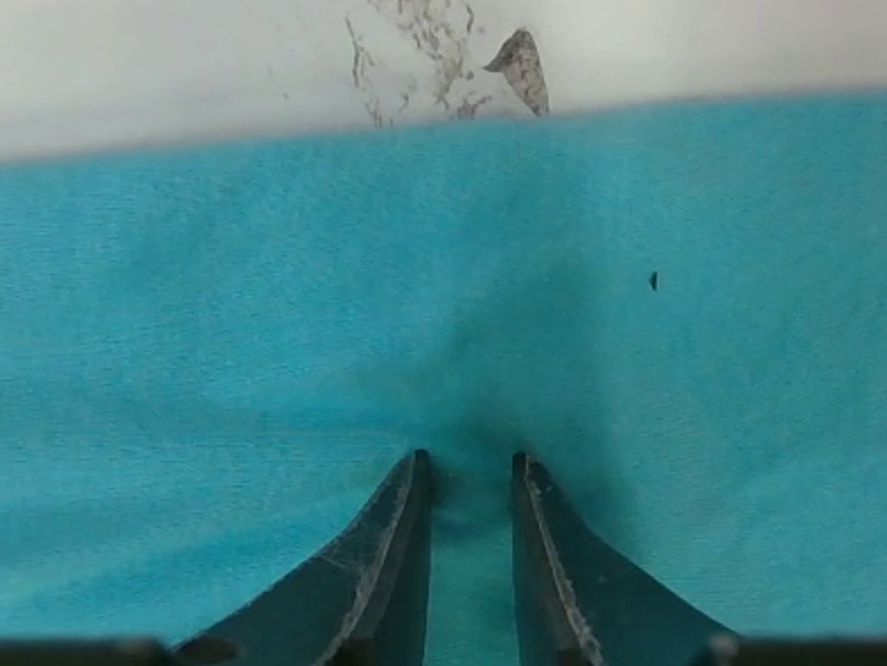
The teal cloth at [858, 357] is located seven centimetres from the end effector's fingertips.
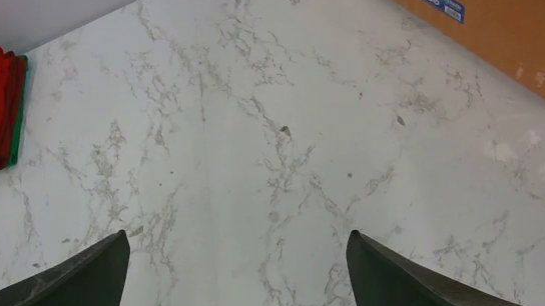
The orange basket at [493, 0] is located thirty centimetres from the end effector's fingertips.
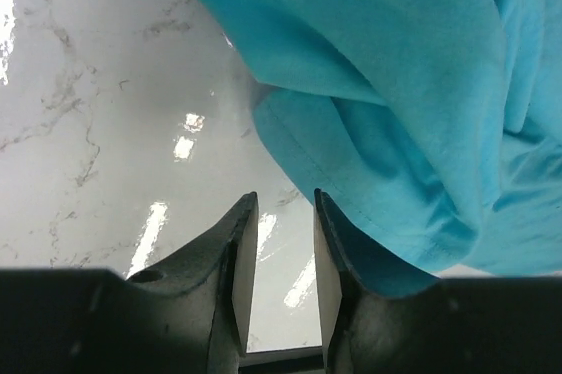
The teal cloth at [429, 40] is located eight centimetres from the end effector's fingertips.
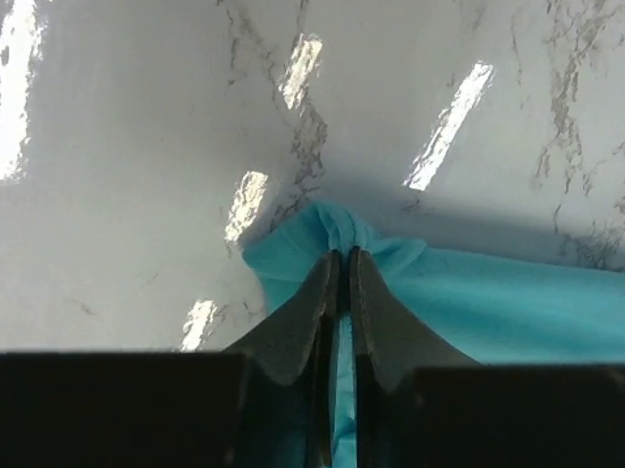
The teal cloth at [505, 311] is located twelve centimetres from the end effector's fingertips.
